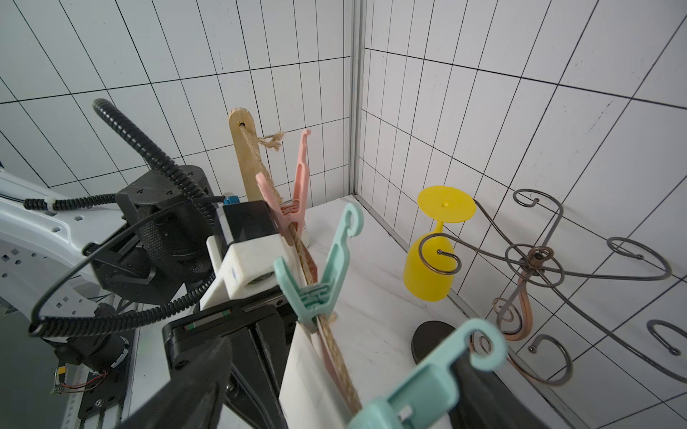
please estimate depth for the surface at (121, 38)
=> 486mm
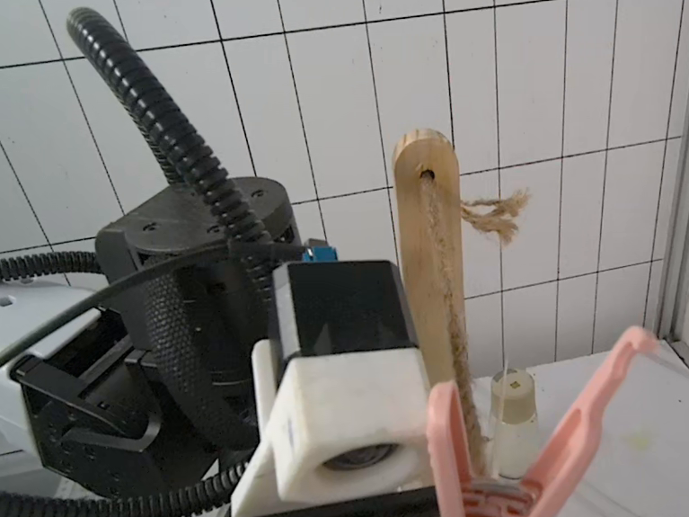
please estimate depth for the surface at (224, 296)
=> 229mm
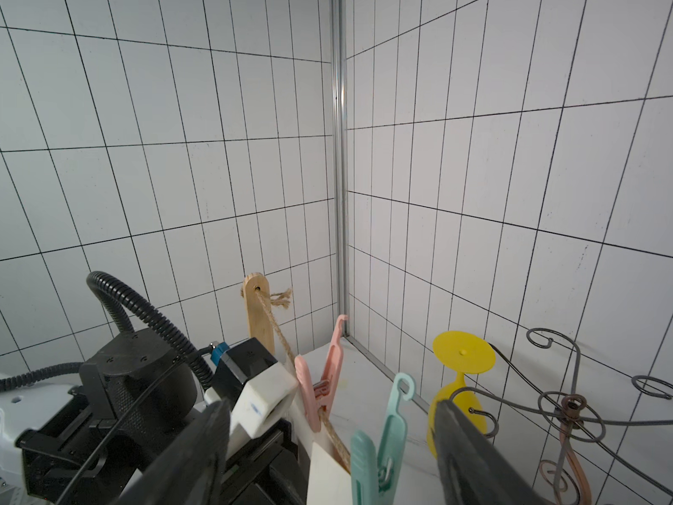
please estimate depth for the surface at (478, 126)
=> 493mm
